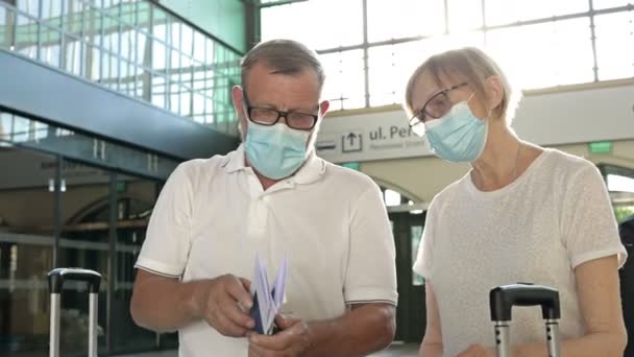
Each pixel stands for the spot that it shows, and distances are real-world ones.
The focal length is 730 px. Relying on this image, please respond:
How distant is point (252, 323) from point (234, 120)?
39.0 ft

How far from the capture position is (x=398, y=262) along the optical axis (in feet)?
42.2

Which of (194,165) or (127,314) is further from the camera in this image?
(127,314)

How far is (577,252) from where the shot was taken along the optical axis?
1.66 metres

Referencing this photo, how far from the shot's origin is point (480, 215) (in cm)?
193

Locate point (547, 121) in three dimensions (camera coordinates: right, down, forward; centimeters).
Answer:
(381, -94, 1200)

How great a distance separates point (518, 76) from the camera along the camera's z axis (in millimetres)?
2121

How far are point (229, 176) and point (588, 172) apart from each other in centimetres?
88

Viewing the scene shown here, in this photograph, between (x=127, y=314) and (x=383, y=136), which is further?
(x=383, y=136)

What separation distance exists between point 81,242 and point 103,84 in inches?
81.0

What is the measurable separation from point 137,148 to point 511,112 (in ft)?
29.2

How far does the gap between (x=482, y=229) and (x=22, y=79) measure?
7081 millimetres

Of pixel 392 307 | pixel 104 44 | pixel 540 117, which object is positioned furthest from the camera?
pixel 540 117

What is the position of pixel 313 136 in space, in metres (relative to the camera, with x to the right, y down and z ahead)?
(-0.01, -0.11, 1.83)

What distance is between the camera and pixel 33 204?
8.31m

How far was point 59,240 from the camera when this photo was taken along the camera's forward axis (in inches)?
344

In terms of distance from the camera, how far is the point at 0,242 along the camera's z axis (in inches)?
302

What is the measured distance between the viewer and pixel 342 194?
6.01 feet

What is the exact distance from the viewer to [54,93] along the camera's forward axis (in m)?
8.40

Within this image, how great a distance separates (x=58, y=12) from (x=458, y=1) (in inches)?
285

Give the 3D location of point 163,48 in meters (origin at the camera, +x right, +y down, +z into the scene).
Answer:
(-2.34, -1.97, 11.05)

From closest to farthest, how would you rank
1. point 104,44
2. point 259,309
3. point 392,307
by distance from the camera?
point 259,309
point 392,307
point 104,44

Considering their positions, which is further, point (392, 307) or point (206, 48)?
point (206, 48)
